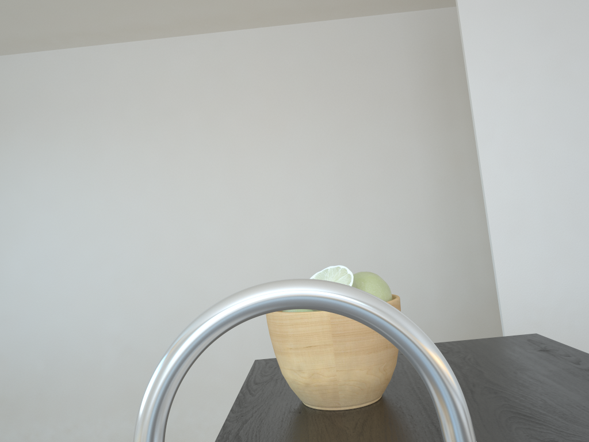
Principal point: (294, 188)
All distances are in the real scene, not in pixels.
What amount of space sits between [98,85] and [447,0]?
7.97 feet

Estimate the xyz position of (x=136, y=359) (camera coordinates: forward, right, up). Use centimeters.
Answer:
(329, -102, -110)

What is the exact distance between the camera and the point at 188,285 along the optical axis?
131 inches

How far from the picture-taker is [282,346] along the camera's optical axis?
2.36 feet

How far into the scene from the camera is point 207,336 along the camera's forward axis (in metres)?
0.22

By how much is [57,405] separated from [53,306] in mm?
626

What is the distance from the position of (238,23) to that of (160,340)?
215cm

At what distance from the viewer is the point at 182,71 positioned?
349 cm

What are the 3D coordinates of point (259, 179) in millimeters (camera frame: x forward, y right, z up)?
(3391, -236, 60)

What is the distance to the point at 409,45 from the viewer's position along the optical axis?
11.4 ft

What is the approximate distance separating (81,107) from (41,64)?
43cm

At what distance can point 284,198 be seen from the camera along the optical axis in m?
3.37

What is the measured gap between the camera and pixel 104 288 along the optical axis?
3344mm

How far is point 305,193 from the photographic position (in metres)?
3.37

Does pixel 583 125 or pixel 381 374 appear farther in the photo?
pixel 583 125

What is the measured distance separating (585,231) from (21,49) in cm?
353

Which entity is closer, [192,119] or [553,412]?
[553,412]

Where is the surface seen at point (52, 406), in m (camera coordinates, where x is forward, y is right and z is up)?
(3.27, -1.55, -1.40)

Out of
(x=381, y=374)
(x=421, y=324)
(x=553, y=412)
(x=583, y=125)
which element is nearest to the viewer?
(x=553, y=412)

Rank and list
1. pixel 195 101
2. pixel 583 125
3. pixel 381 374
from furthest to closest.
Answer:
pixel 195 101 > pixel 583 125 > pixel 381 374

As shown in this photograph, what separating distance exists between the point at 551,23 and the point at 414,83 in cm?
140

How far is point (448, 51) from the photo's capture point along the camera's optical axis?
3.45 metres

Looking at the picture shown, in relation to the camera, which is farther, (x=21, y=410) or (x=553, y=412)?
(x=21, y=410)
